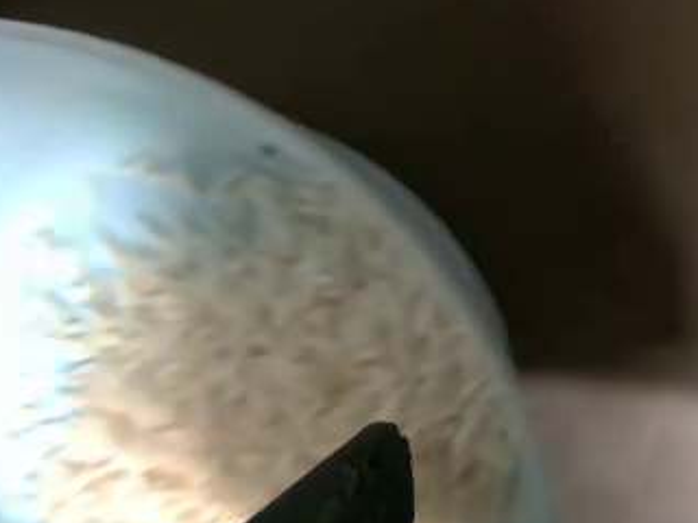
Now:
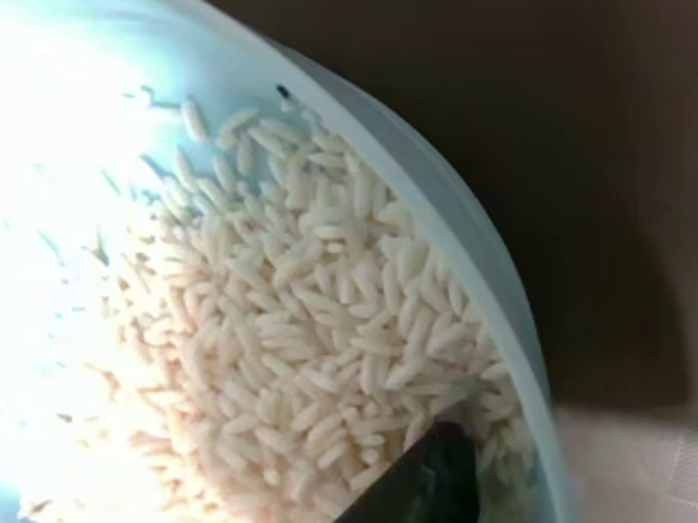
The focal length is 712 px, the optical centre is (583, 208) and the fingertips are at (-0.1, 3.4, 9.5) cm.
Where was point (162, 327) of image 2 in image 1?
[171, 370]
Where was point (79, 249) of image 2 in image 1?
[81, 304]
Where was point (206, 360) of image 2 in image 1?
[215, 398]
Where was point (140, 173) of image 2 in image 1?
[147, 231]
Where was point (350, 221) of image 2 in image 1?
[340, 266]
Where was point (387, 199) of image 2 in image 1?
[373, 245]
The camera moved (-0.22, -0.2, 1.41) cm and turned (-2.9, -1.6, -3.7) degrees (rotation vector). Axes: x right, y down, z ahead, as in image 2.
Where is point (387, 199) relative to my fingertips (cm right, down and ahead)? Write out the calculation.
Match in image 1: (373, 245)
Lens distortion: small
Corrected for the turn = (373, 245) rotated by (2.9, 1.6, 3.7) degrees = (394, 196)
Parallax in x = 394 − 387 = 7 px, too small to triangulate
Depth by eye ≈ 9.2 cm
Right of the camera = (x − centre x) × depth / focal length = (387 − 583) × 9.2 / 712 = -2.5 cm
Down from the camera = (y − centre y) × depth / focal length = (199 − 208) × 9.2 / 712 = -0.1 cm
From the fingertips = (right, down, depth) − fingertips = (-2.5, -0.1, 9.2) − (-0.1, 3.4, 9.5) = (-2.4, -3.5, -0.3) cm
Between the fingers? no
